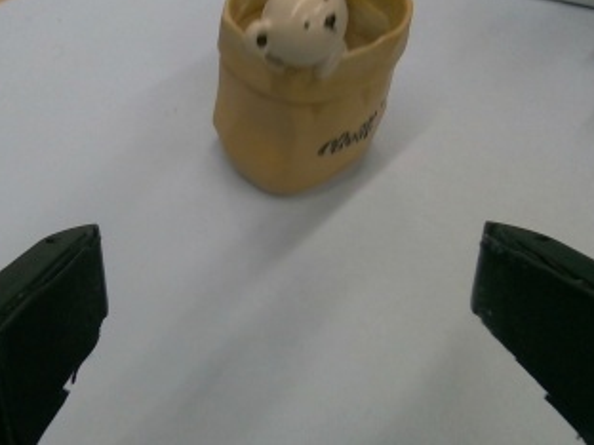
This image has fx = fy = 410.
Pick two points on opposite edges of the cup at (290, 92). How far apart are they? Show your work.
True span ~ 7.4 cm
Edges: (217, 92), (387, 92)
Span in the image = 387 - 217 = 170 px
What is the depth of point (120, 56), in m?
0.27
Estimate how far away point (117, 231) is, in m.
0.20
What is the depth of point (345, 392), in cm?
16.1
